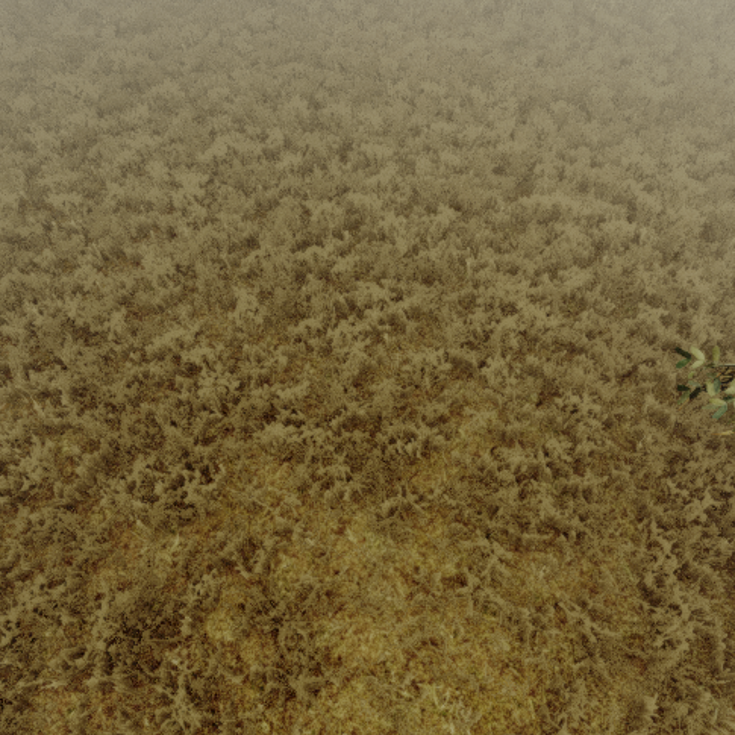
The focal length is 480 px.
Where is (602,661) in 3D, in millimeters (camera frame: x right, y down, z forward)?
(2274, 2837, 4678)

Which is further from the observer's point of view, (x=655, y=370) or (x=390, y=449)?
(x=655, y=370)

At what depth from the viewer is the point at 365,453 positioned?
616 cm

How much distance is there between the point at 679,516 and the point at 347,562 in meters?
3.94

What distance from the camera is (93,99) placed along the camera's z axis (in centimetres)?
1148

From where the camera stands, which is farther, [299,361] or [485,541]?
[299,361]

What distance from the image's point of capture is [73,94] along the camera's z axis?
11363mm

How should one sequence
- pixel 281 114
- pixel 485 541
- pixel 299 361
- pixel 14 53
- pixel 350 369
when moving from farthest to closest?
pixel 14 53, pixel 281 114, pixel 299 361, pixel 350 369, pixel 485 541

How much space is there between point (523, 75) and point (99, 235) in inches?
420

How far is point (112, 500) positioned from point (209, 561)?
1384 mm

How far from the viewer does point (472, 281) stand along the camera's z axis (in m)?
8.14

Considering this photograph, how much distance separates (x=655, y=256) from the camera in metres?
7.94

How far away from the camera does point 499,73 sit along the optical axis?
1182 cm

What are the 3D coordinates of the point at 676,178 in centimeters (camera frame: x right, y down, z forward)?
(582, -357, 885)

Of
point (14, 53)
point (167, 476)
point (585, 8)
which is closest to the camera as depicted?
point (167, 476)

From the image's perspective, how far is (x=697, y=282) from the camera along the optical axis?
7427mm

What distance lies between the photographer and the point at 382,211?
8750mm

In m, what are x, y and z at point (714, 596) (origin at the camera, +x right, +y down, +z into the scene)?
(3.83, 2.52, 5.27)

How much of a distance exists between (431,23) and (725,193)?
10168mm

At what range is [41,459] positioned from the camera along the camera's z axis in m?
6.48

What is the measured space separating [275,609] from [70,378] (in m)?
4.07

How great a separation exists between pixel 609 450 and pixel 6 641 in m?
6.93
